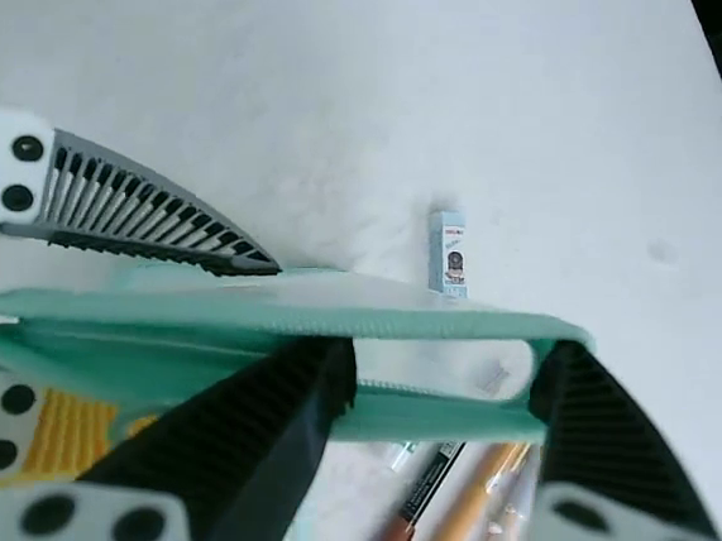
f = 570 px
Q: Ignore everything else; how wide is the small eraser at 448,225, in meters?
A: 0.019 m
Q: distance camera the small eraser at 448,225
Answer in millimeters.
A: 300 mm
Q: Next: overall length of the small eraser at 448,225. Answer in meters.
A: 0.043 m
